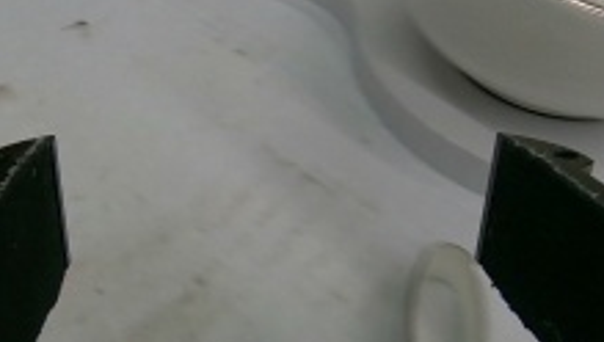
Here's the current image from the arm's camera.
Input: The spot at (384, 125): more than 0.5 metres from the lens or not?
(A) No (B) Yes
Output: A
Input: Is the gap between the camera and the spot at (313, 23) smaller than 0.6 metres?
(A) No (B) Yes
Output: B
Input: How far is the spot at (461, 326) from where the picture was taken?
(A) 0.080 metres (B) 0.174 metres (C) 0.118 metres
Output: B
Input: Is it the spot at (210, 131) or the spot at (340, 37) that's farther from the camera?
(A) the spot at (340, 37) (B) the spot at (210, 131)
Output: A
